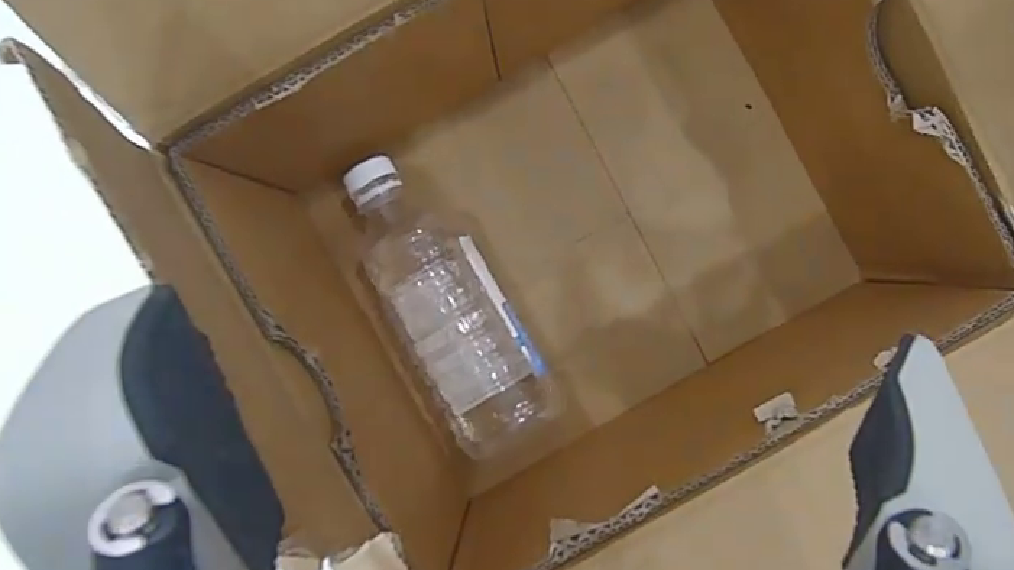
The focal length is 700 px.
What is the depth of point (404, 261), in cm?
39.4
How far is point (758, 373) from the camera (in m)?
0.370
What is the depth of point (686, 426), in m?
0.354
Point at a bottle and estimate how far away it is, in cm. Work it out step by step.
Location: (462, 336)
Endpoints: (365, 161), (520, 440)
Span in pixels = sqrt((520 - 365)^2 + (440 - 161)^2) = 319 px
Physical span: about 18.3 cm
Distance = focal length * physical span / span in pixels = 700 * 18.3 / 319 = 40.2 cm
